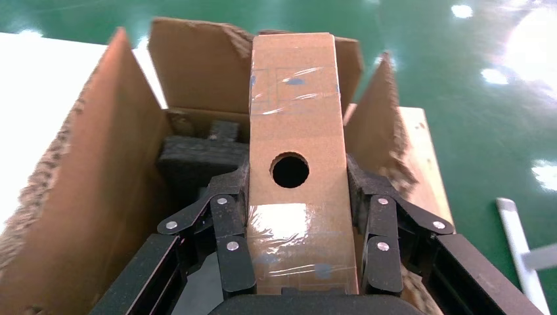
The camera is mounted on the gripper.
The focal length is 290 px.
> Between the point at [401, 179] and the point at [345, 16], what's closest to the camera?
point at [401, 179]
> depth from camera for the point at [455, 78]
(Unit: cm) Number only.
152.9
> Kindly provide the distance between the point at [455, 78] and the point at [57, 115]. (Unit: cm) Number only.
172.8
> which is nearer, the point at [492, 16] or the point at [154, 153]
point at [154, 153]
